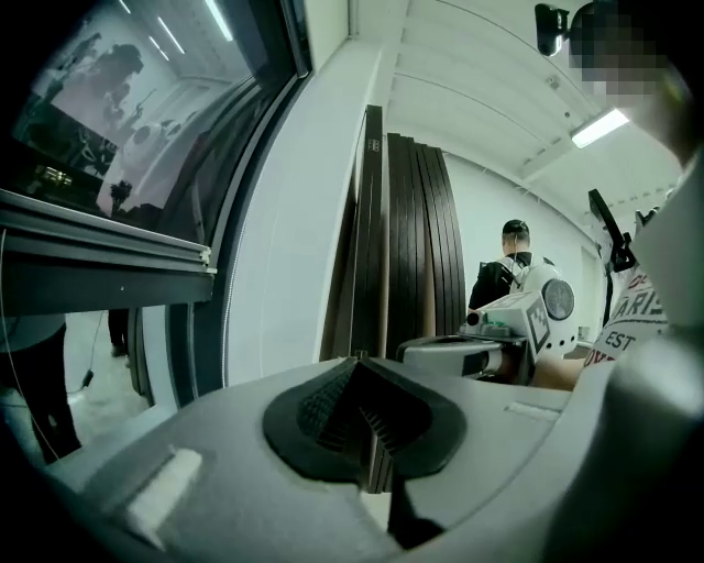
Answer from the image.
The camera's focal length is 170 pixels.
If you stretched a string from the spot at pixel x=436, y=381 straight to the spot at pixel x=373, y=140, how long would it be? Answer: 64.4 cm
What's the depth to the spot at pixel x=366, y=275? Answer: 43.9 cm
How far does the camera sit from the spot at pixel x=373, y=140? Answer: 45.5 cm
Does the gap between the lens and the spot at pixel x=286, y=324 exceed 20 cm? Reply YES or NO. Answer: YES
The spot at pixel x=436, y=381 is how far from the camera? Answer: 6.8 cm
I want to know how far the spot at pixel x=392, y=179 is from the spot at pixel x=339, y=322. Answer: 55.4 cm
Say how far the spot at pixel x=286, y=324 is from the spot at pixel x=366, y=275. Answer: 24.0 cm
